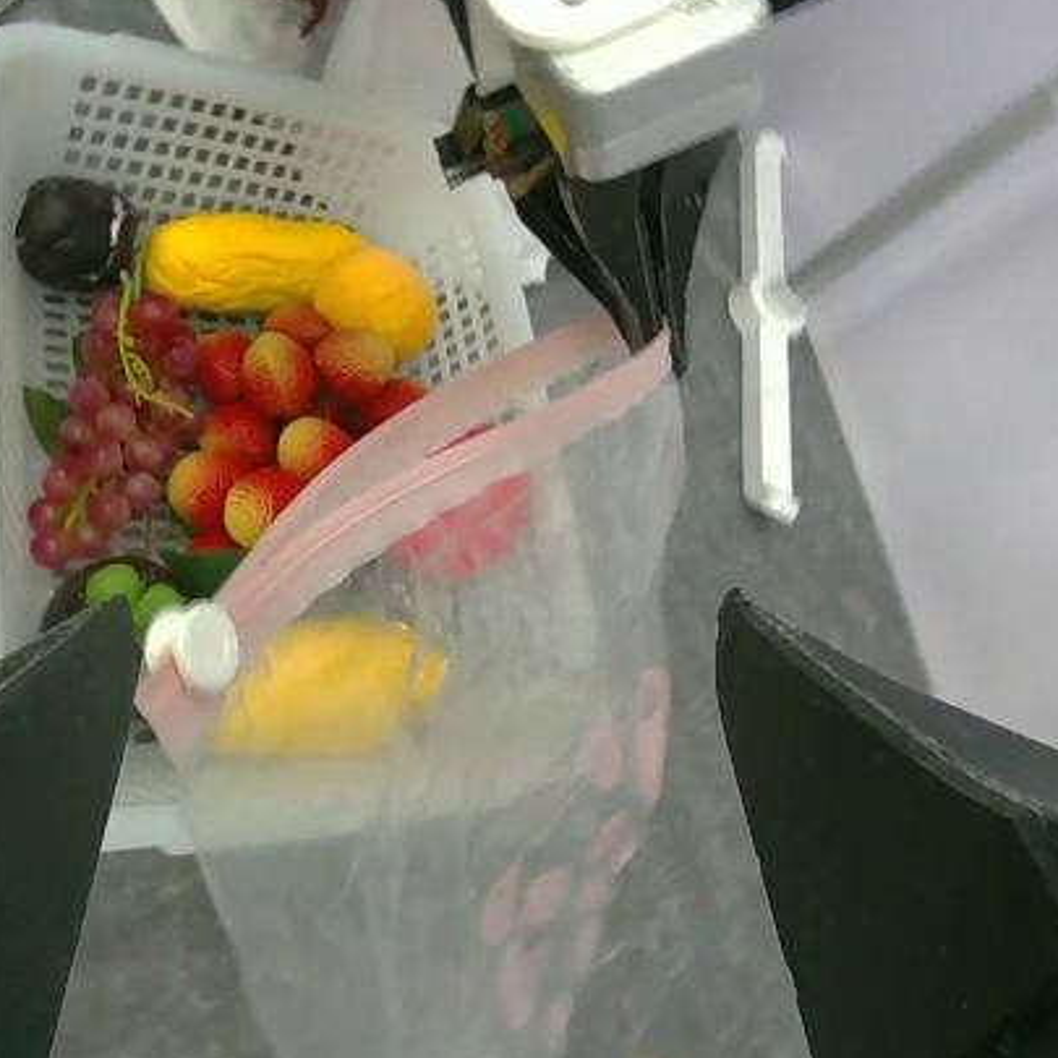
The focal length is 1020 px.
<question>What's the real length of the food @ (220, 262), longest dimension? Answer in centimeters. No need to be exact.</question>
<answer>Approximately 10 centimeters</answer>
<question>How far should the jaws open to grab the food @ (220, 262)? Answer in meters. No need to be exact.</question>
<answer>Approximately 0.05 meters</answer>
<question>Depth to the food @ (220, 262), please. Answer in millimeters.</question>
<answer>Approximately 511 millimeters</answer>
